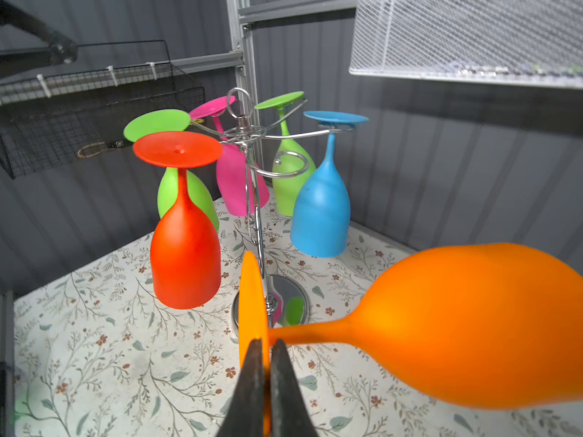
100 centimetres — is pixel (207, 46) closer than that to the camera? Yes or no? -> yes
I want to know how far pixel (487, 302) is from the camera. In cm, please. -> 11.9 centimetres
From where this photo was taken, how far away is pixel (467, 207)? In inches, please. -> 20.1 inches
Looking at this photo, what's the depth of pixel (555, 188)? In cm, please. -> 41.8 centimetres
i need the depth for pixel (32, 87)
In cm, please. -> 40.9 centimetres
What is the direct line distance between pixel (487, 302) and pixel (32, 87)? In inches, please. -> 27.4 inches
